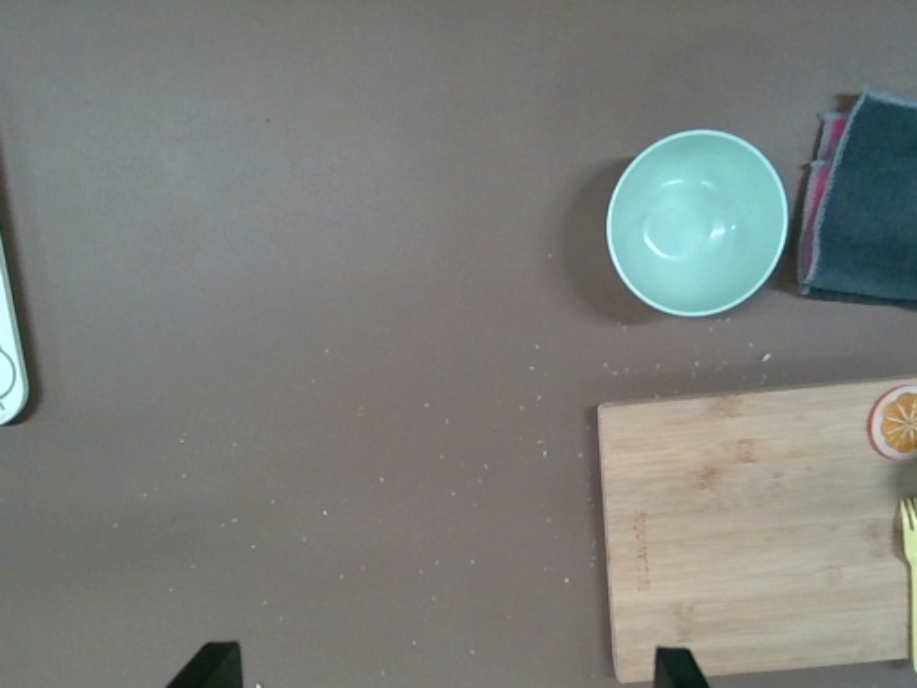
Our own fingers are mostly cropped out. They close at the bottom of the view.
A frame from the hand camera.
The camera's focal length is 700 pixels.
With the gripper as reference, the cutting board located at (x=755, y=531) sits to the right.
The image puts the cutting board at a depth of fifty-five centimetres.
